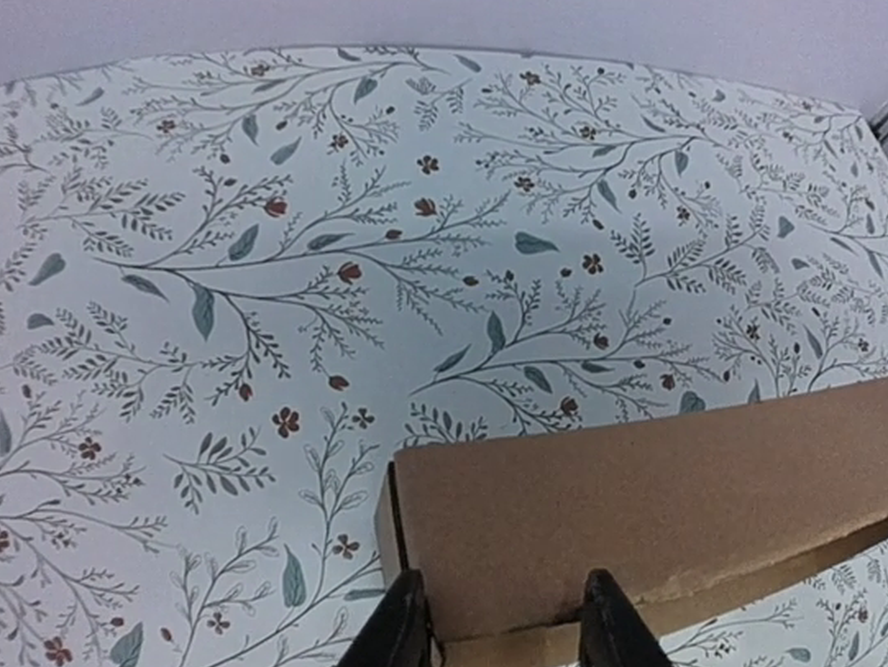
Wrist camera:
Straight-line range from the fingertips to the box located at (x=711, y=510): 59 mm.
